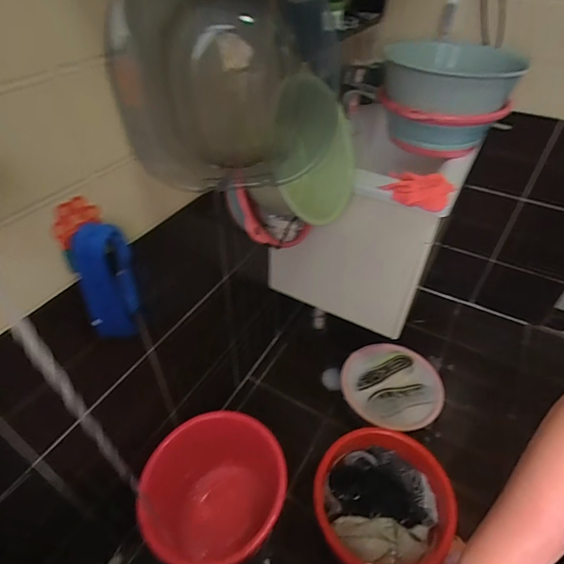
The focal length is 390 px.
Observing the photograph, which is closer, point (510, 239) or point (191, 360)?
point (191, 360)

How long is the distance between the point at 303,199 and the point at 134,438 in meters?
0.757

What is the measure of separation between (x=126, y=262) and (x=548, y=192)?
1.462 metres

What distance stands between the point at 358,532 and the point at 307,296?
67.4 centimetres

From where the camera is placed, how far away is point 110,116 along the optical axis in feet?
1.985

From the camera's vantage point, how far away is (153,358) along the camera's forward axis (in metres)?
0.968

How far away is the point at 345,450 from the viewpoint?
1.109m

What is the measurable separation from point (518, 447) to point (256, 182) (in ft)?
4.397

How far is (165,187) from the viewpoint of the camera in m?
0.714

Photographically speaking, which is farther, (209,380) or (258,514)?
(209,380)

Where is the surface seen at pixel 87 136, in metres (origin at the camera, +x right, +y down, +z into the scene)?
(-0.300, -0.225, 0.595)

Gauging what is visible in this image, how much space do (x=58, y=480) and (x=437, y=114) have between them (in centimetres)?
122.2

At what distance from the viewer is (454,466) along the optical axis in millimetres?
1338

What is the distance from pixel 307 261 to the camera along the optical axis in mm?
1149

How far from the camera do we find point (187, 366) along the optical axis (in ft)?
4.468

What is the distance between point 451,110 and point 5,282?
42.54 inches

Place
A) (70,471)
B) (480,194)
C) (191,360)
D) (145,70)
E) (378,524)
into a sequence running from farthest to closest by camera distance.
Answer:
(480,194) > (191,360) > (378,524) > (70,471) > (145,70)

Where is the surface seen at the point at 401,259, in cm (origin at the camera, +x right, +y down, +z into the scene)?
(32.9, -6.1, 106.2)

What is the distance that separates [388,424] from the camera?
4.246 feet

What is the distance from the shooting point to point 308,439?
148.8 centimetres

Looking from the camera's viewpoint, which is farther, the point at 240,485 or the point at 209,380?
the point at 209,380

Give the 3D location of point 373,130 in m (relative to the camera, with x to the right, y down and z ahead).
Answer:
(0.299, -0.494, 1.257)

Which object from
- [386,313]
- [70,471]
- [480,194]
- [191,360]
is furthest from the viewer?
[480,194]
